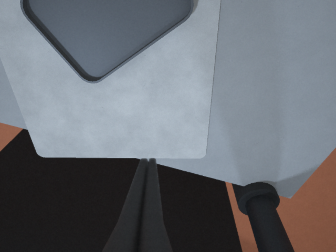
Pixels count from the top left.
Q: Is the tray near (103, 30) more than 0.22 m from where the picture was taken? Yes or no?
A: Yes
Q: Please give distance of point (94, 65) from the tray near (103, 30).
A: Roughly 0.059 m
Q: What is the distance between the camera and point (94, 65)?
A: Roughly 0.380 m
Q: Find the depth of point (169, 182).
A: Roughly 0.815 m
